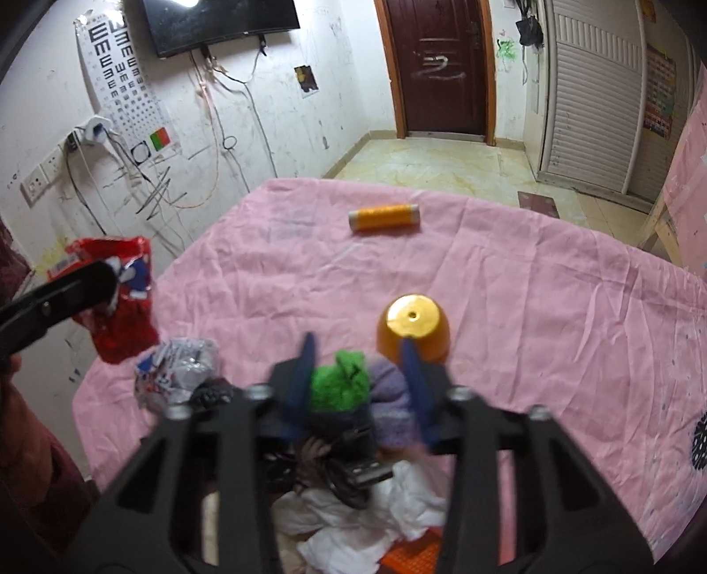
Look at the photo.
The depth at the spot at pixel column 400, row 252 is 0.196 m.
A string stretched from the spot at pixel column 172, row 375 to the spot at pixel column 305, row 275 would measure 0.117 m.
The direct distance between the spot at pixel column 232, row 167 and the spot at pixel column 400, row 252 works out to 1.159 m.
As the crow flies, the spot at pixel column 483, row 424 to the spot at pixel column 379, row 110 is 2.616 m.
From where the picture was taken, the spot at pixel column 305, row 275 is about 0.197 m away.
Looking through the camera, the spot at pixel column 379, row 110 is about 2.144 m away.
Looking through the camera, the spot at pixel column 232, row 167 is about 1.063 m away.
In camera coordinates, the spot at pixel column 293, row 75 has a depth of 1.245 m.
